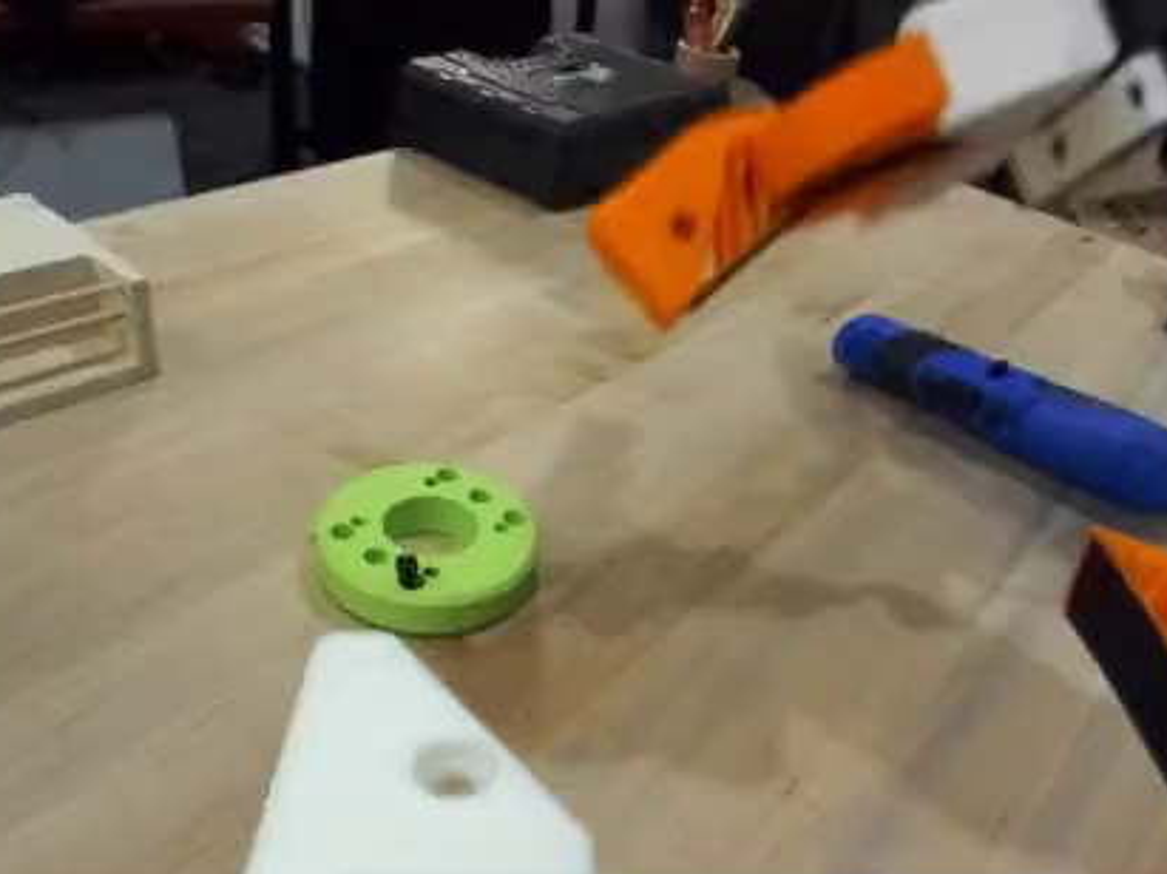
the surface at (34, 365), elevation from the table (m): 0.015
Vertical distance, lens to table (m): 0.282
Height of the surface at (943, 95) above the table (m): 0.216
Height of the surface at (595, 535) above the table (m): 0.000
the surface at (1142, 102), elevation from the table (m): 0.220
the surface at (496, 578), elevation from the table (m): 0.020
